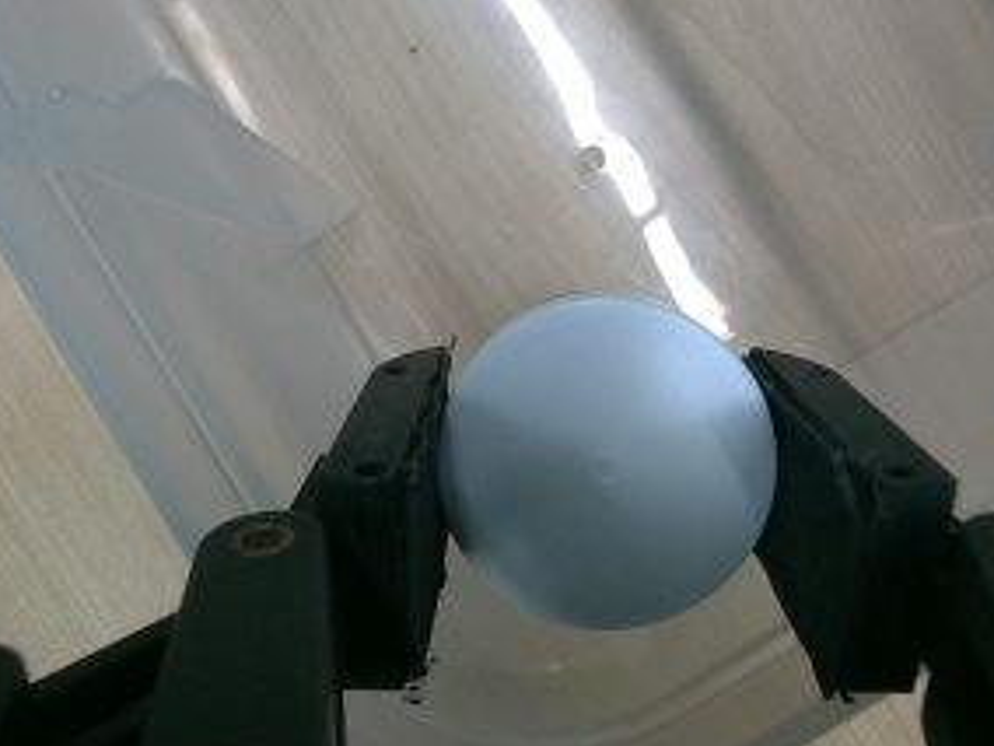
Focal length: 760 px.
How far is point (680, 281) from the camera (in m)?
0.180
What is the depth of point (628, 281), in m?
0.181
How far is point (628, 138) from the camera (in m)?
0.179
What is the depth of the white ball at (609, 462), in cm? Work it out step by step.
Real size ≈ 3.8 cm
Edge pixels: (609, 299), (609, 628)
Size in pixels = 628 - 299 = 329 px
Distance = focal length * real size / size in pixels = 760 * 3.8 / 329 = 8.8 cm
